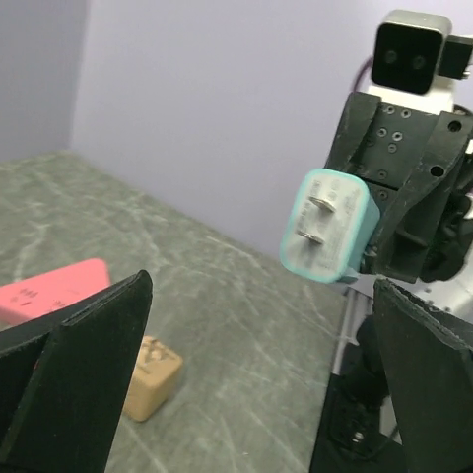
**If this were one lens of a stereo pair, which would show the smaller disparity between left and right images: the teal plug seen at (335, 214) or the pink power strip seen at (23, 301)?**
the pink power strip

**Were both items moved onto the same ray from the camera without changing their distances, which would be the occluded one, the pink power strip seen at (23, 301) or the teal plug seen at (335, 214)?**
the pink power strip

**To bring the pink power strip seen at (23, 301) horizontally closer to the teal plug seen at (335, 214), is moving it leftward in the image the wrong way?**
yes

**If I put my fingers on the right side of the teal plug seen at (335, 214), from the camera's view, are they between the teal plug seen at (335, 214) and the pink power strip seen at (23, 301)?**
no

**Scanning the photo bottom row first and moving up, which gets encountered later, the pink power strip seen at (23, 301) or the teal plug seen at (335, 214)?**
the teal plug

